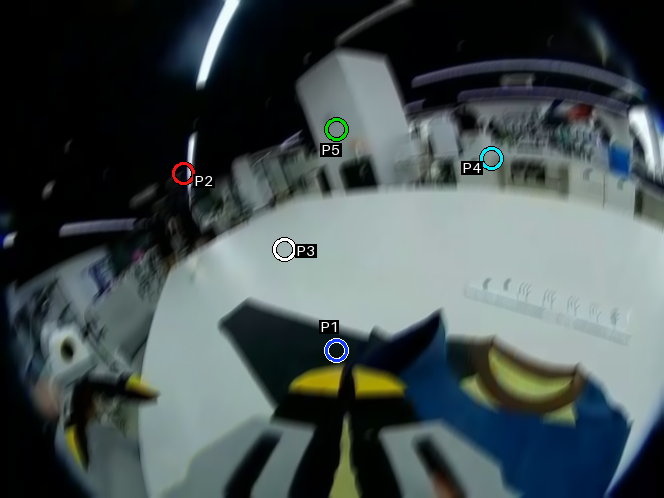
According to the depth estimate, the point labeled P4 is one hundred forty-four centimetres from the camera.
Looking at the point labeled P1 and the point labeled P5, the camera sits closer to the point labeled P1.
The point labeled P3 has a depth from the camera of sixty-seven centimetres.
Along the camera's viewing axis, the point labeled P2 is three hundred ninety-eight centimetres out.
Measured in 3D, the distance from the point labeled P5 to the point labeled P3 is two hundred forty-seven centimetres.
